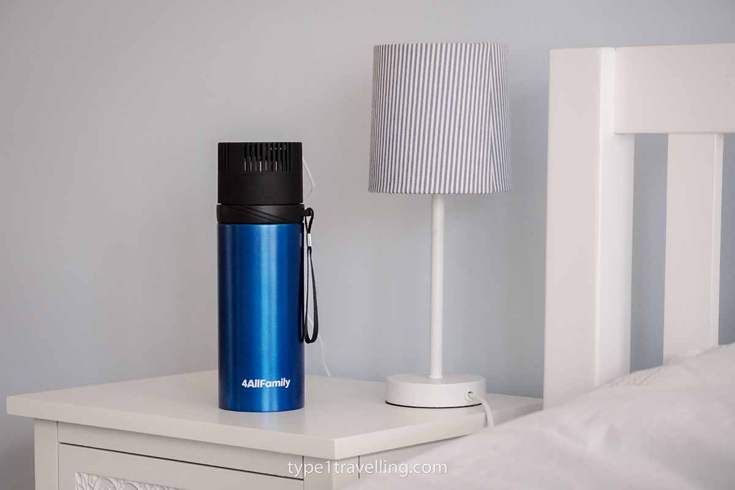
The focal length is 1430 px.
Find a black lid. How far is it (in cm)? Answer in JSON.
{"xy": [260, 173], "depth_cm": 154.8}
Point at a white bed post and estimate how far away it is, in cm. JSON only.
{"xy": [585, 228], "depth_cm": 151.5}
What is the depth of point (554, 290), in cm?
153.4
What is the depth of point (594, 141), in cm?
150.8
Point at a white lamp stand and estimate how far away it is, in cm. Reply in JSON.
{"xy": [435, 379], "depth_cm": 161.7}
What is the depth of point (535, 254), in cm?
173.1
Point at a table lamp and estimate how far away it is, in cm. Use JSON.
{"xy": [438, 162], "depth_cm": 152.9}
